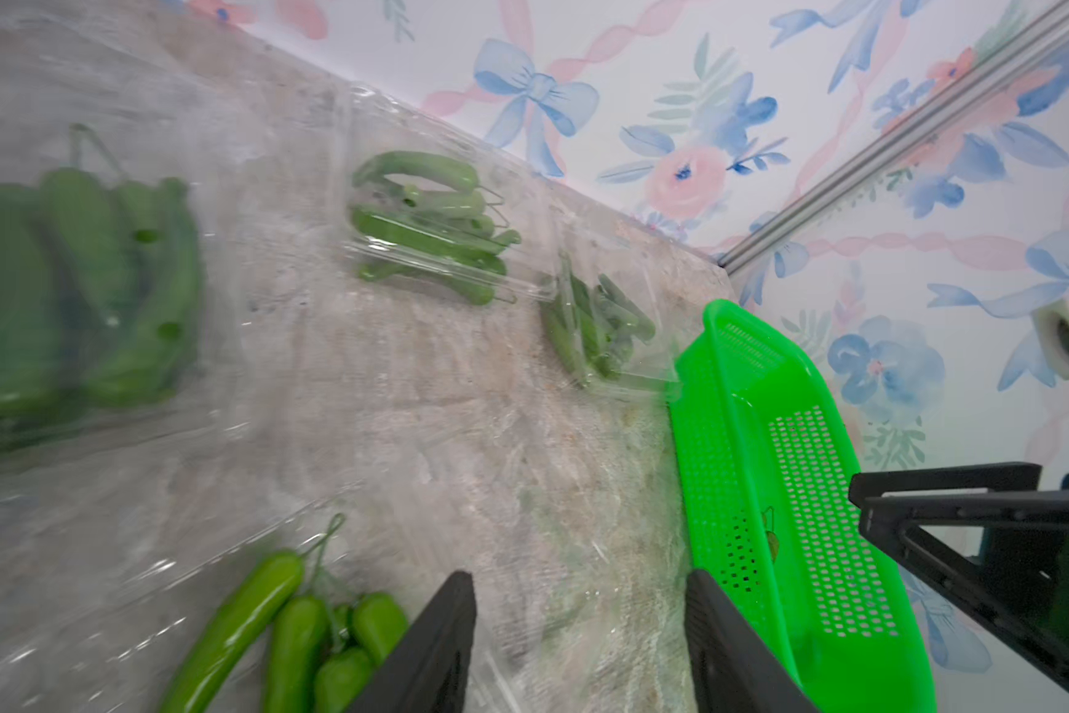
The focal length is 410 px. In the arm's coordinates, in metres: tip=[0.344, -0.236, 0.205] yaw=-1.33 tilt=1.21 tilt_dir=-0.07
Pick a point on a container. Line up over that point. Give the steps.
Container: pixel (440, 207)
Going straight down, the gripper lands at: (378, 630)
Offset right in the picture ≈ -0.030 m, after correcting for the viewing angle (in raw pixels, the point is right of the landing spot)
Offset up in the picture ≈ 0.261 m
Picture right, in the arm's axes = (cos(yaw), sin(yaw)) = (cos(-1.33), sin(-1.33)) = (0.238, -0.971)
Picture up, in the arm's axes = (-sin(yaw), cos(yaw)) = (0.971, 0.238)
Move = offset right × picture right + offset up × picture up = -0.030 × (0.238, -0.971) + 0.261 × (0.971, 0.238) = (0.246, 0.091) m
Goal = tip + move = (0.344, -0.236) + (0.246, 0.091) = (0.590, -0.145) m
Length of the move = √(0.246² + 0.091²) = 0.262 m
Already lined up (within 0.02 m)? 0.262 ≥ 0.02, so no
